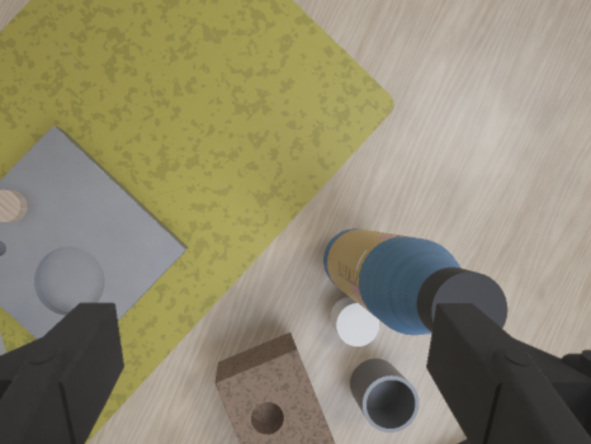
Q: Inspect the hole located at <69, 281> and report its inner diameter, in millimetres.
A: 49 mm
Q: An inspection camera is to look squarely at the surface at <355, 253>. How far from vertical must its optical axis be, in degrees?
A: 90 degrees
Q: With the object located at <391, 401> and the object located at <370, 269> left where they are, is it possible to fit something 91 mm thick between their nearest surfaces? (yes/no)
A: No
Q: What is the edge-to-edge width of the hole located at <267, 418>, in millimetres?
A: 22 mm
